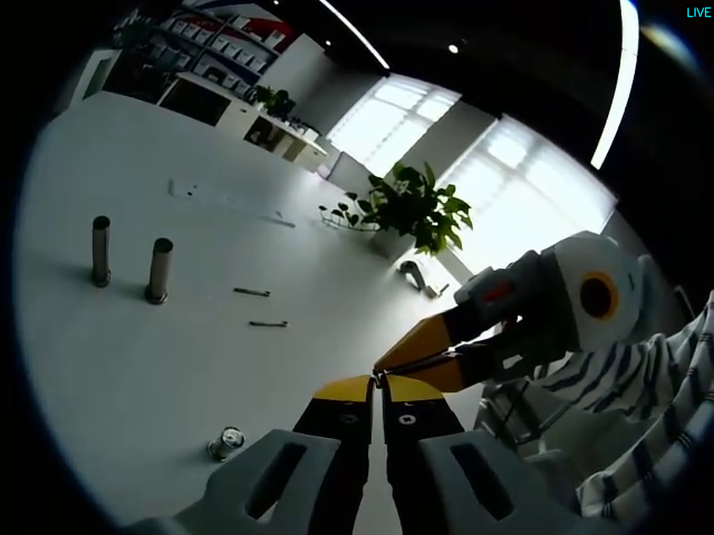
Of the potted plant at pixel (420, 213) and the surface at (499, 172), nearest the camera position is the potted plant at pixel (420, 213).
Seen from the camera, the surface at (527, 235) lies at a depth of 2047 mm.
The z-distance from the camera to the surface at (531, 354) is 119 mm.
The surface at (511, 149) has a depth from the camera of 2148 mm.
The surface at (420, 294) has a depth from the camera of 797 mm.
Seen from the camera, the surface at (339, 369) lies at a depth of 285 mm.
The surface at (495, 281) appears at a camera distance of 133 mm.
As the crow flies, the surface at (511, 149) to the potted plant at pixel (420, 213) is 2363 mm.
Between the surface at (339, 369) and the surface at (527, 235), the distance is 2451 mm.
